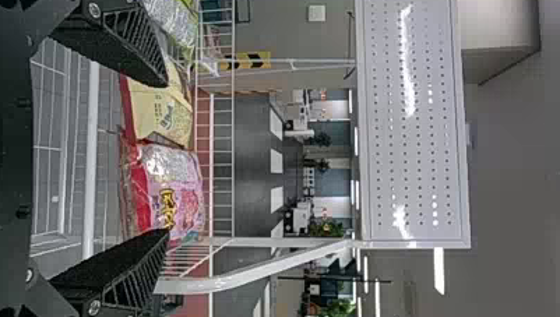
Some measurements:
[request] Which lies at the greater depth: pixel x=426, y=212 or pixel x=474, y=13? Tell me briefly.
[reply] Probably pixel x=474, y=13.
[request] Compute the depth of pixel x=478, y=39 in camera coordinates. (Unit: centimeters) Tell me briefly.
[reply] About 210.1 centimeters from the camera.
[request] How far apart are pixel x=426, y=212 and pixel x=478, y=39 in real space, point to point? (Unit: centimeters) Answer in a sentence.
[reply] They're about 217.1 centimeters apart.
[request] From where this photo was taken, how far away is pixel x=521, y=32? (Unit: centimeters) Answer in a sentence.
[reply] Pixel x=521, y=32 sits about 207.1 centimeters away.
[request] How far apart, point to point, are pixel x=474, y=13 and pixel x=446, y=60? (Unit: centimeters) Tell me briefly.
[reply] Estimated: 208.8 centimeters.
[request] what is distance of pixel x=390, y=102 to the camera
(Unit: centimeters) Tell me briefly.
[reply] 55.1 centimeters or so.
